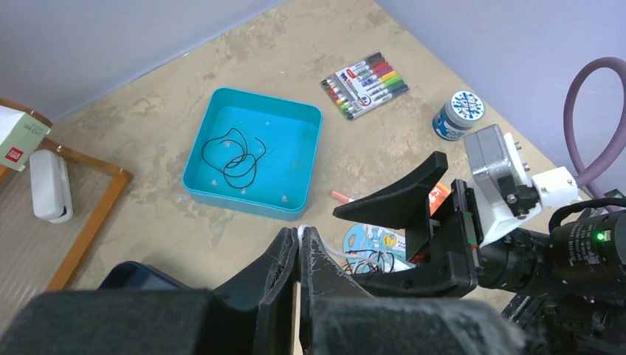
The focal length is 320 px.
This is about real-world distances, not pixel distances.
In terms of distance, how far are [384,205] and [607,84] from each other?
463 millimetres

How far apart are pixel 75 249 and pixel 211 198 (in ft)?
0.645

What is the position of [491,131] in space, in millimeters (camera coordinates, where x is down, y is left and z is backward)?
(-32, -113, -206)

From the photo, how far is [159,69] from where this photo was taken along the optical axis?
58.2cm

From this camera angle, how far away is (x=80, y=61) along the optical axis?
0.490 m

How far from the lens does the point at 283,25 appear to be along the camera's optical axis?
0.649m

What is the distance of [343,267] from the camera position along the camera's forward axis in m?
0.491

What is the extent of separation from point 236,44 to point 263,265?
0.619 metres

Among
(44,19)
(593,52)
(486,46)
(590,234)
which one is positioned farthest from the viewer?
(486,46)

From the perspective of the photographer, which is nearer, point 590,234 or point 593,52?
point 590,234

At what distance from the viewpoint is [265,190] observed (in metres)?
0.520

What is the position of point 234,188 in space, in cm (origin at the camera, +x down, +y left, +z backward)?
(1.4, 13.5, -51.5)

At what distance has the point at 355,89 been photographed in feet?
1.957

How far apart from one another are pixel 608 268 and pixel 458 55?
574 millimetres

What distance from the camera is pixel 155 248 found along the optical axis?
472 mm

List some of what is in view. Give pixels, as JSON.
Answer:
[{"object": "white cable", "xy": [343, 253]}]

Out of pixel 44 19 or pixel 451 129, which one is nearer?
pixel 44 19

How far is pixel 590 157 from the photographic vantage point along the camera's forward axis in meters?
0.576
